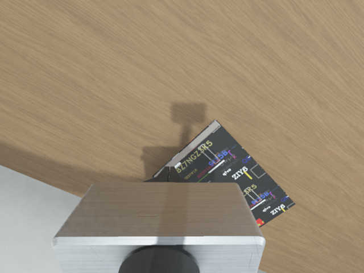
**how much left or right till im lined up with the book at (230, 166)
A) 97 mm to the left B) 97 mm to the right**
B) 97 mm to the right

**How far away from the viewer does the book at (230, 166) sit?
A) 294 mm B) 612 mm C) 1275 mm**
A) 294 mm

